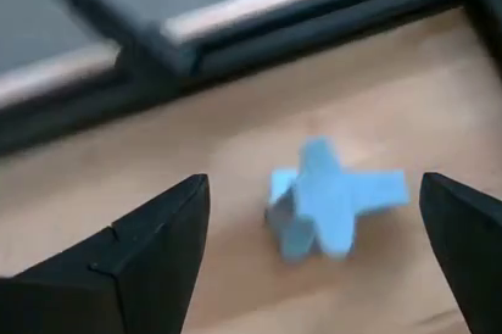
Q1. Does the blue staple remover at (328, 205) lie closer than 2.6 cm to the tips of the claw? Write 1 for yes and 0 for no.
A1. 1

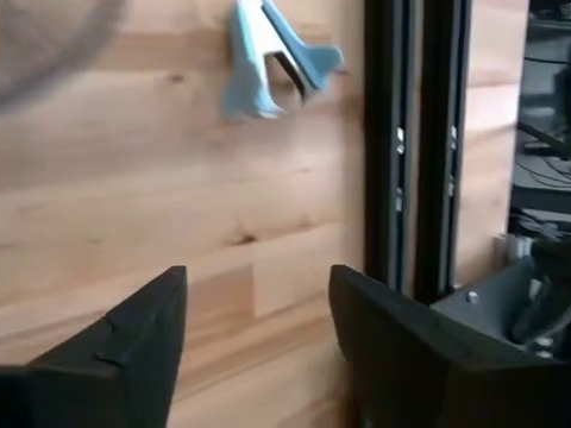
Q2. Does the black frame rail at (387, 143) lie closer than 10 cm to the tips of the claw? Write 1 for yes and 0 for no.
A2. 0

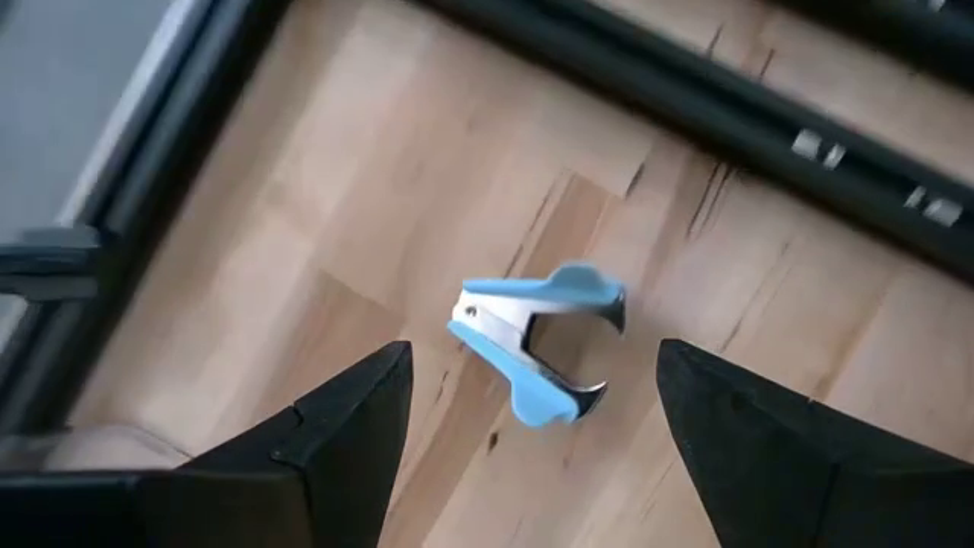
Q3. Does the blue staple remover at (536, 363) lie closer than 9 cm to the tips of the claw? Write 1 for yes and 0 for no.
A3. 1

